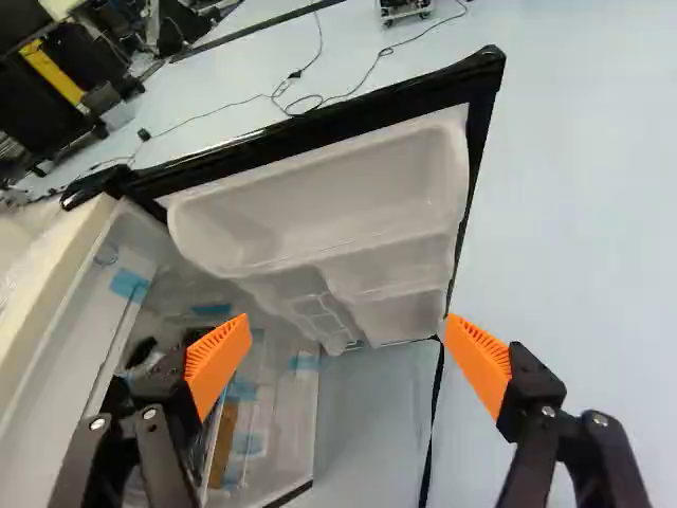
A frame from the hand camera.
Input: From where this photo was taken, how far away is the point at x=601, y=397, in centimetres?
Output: 70.8 cm
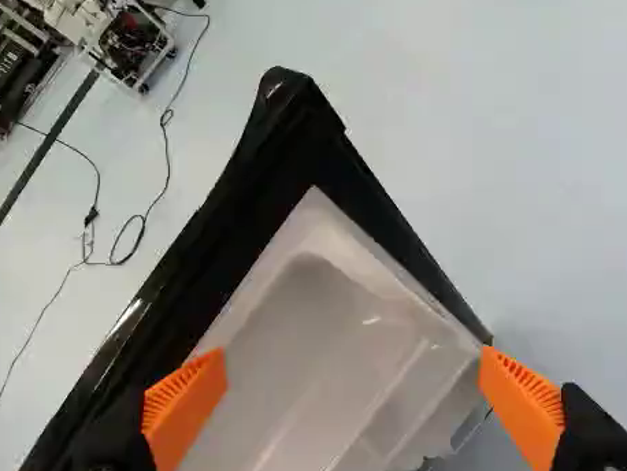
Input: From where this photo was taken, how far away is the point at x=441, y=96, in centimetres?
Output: 120.8 cm
